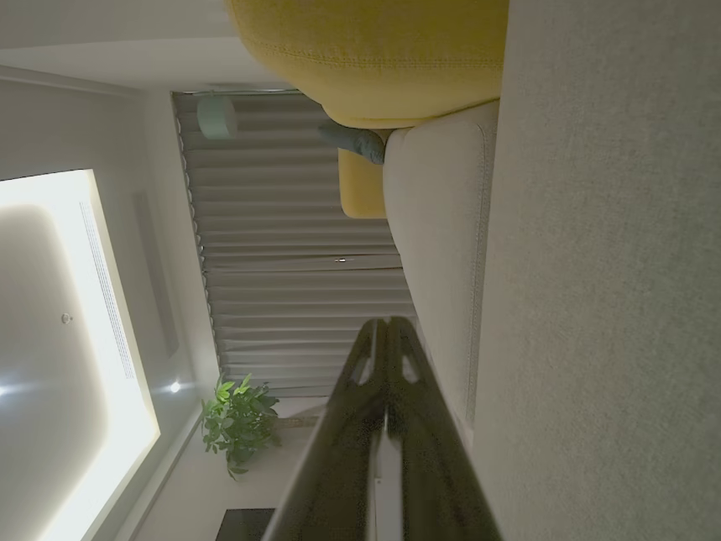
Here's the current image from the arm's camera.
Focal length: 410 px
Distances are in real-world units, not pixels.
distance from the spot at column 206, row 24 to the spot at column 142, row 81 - 1.6 m.
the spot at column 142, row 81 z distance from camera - 2.9 m.
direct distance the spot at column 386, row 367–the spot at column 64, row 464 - 3.5 m.
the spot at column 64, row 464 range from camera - 2.7 m.
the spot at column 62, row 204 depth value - 2.8 m.
